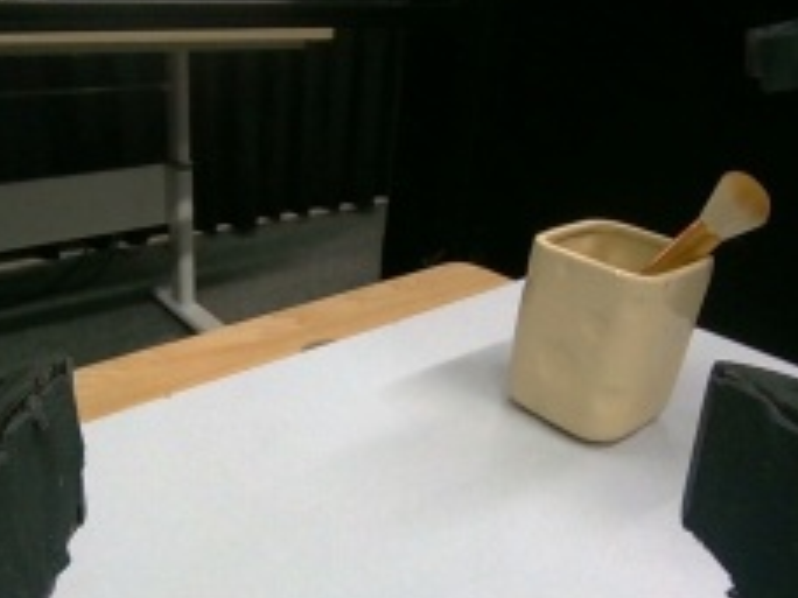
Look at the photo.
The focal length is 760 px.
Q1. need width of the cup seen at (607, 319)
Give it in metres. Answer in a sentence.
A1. The real-world width of the cup seen at (607, 319) is close to 0.093 m.

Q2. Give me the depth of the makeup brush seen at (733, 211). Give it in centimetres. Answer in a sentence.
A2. The makeup brush seen at (733, 211) appears at a camera distance of 41.1 cm.

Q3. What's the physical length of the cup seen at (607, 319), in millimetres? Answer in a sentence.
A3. Physically, the cup seen at (607, 319) is about 134 mm in length.

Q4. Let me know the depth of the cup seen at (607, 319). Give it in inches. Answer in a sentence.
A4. Relative to the camera, the cup seen at (607, 319) sits at a depth of 16.4 in.

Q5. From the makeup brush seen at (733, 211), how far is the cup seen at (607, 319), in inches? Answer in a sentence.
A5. In the real scene, the makeup brush seen at (733, 211) and the cup seen at (607, 319) are separated by 3.5 in, point to point.

